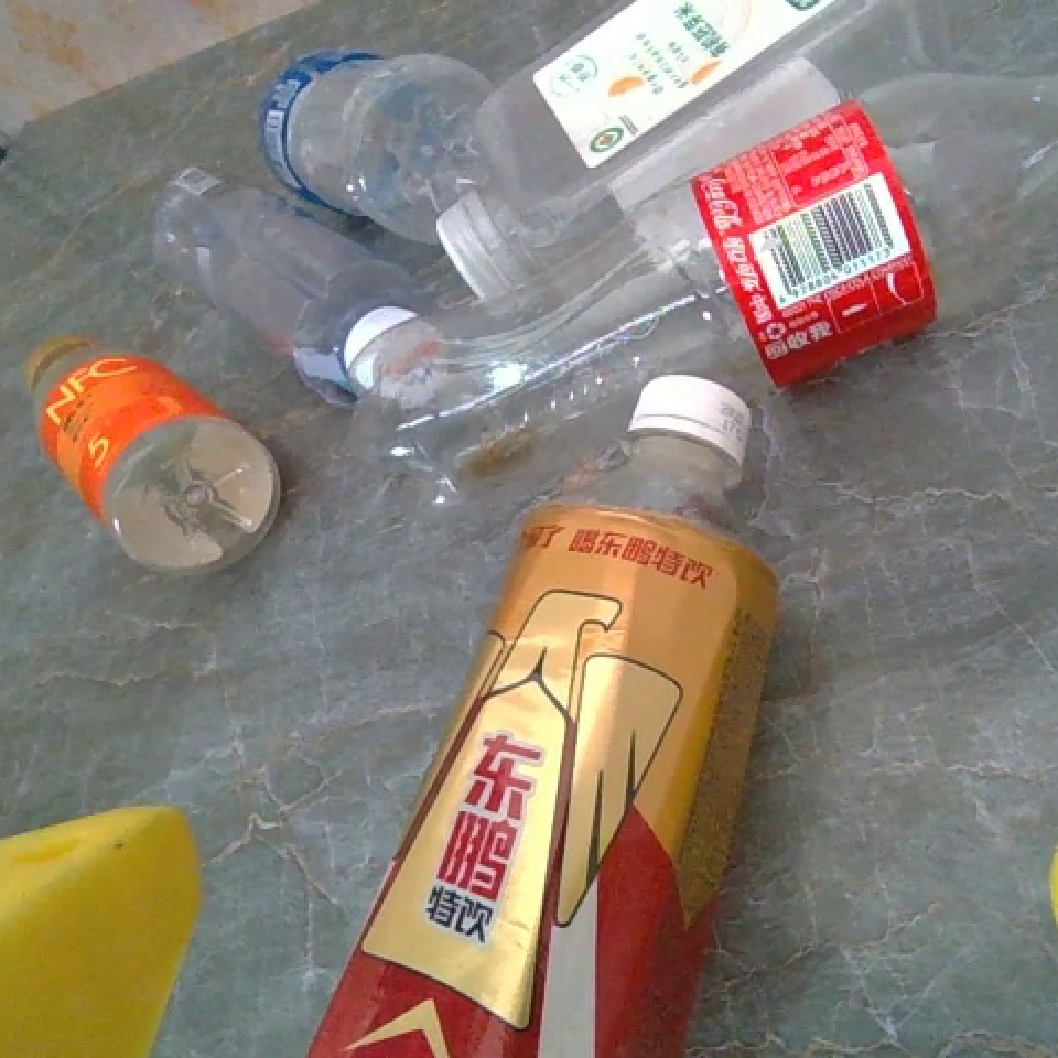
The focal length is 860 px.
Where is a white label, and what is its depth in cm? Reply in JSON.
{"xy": [845, 236], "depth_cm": 20.4}
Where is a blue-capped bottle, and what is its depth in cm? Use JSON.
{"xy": [364, 133], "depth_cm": 29.2}
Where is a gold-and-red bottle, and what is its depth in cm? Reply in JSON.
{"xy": [547, 904], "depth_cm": 15.5}
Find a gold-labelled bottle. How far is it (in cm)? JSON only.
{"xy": [164, 468], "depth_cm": 29.0}
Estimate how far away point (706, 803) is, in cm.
17.6
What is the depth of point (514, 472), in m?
0.278
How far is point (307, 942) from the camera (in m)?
0.246
